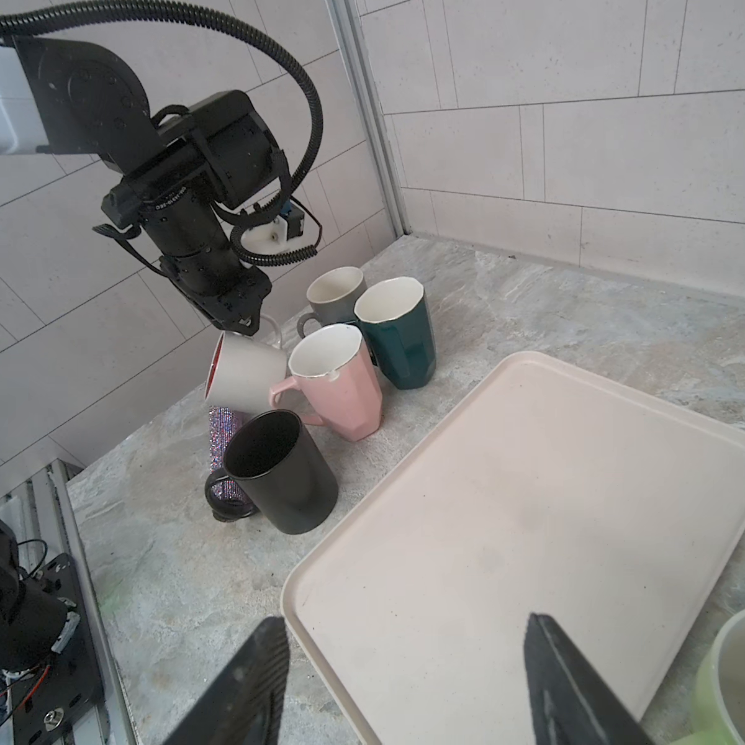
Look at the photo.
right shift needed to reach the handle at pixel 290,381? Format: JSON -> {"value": false}
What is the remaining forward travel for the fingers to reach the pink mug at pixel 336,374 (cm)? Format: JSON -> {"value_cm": 33.0}
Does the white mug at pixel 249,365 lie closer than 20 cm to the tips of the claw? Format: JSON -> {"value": false}
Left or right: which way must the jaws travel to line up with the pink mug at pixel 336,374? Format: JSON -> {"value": "left"}
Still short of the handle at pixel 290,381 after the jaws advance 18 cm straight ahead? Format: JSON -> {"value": true}
